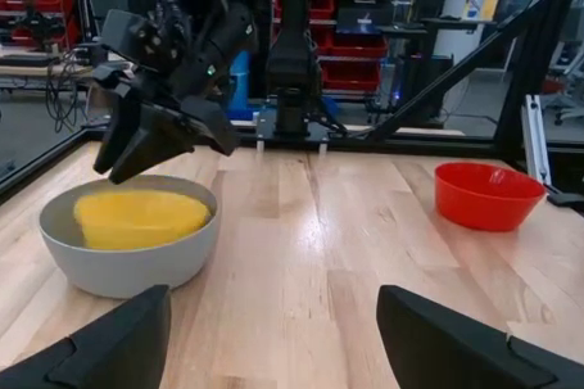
Please say distance from gripper finger tip until the grey bowl at pixel (114, 274). I need it in m.
0.238
How much reach is still needed along the approach axis to get level with the red bowl at pixel (488, 200)? I need it in m.
0.345
What side-to-side motion aligns the claw with the red bowl at pixel (488, 200)? I need it in m.
0.263 right
